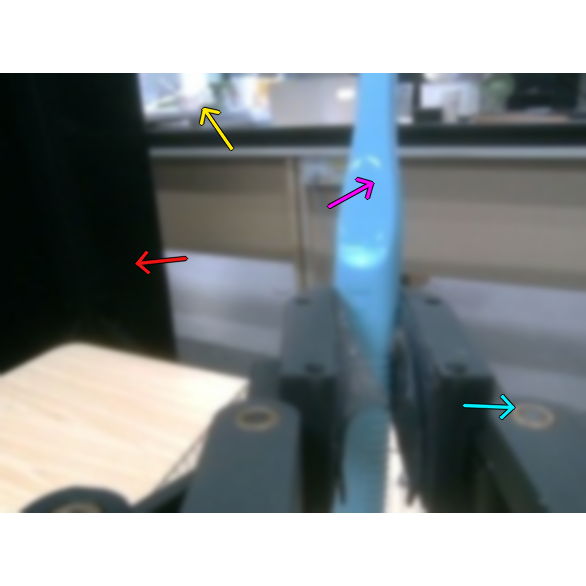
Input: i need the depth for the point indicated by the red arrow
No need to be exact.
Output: The camera is 1.4 metres from the point indicated by the red arrow.
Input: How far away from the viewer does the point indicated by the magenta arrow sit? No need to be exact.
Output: I'd say 0.1 metres.
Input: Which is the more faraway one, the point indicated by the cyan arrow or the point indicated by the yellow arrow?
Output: The point indicated by the yellow arrow is further.
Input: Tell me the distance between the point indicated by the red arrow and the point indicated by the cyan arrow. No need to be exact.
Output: Around 1.4 metres, point to point.
